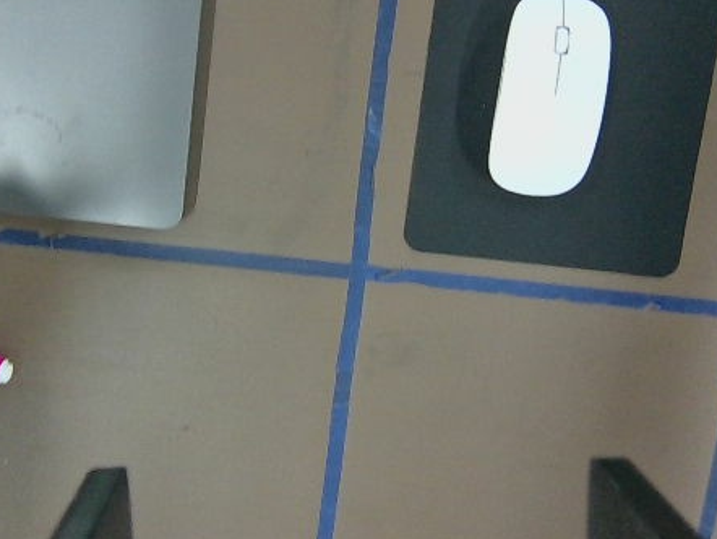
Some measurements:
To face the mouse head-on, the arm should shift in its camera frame up.
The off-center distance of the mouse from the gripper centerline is 12.5cm to the right.
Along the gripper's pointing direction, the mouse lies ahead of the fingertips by 26.3cm.
